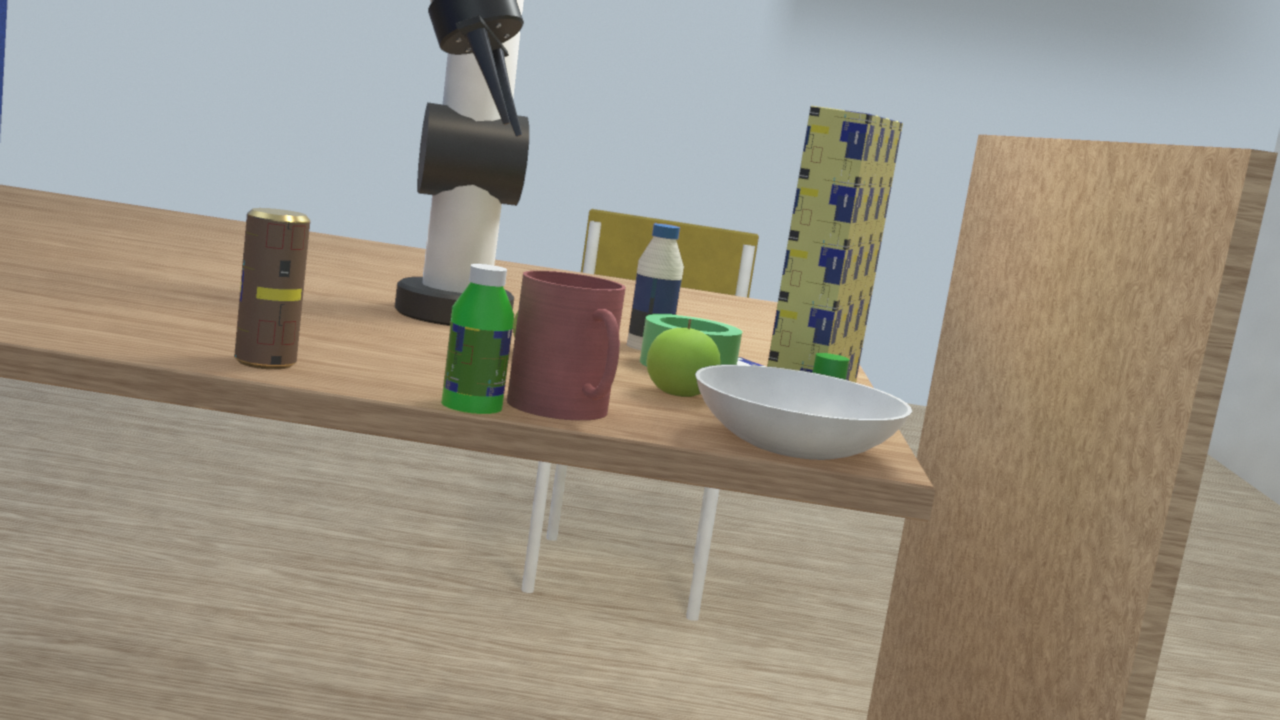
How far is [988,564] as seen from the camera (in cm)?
156.6

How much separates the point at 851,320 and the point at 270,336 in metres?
0.587

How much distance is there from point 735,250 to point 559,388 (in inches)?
83.74

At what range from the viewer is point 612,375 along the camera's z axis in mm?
1074

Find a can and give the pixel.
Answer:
[271,288]

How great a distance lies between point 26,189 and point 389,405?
130.2 cm

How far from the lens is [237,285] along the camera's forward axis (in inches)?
59.36

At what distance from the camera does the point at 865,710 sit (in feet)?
8.574

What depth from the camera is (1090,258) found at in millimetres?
1350

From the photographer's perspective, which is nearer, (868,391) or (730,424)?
(730,424)

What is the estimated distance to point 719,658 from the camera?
2.761 metres

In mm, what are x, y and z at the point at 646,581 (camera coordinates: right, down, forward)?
(16, 534, 3149)

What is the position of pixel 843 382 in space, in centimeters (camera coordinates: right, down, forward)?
(18.7, 2.1, 120.0)

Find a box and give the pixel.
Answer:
(834, 238)

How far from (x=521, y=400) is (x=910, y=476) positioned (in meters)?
0.333

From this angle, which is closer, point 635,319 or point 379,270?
point 635,319

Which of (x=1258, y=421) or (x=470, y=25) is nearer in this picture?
(x=470, y=25)

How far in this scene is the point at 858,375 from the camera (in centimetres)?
152.1

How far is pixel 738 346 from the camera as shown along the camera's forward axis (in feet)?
4.559
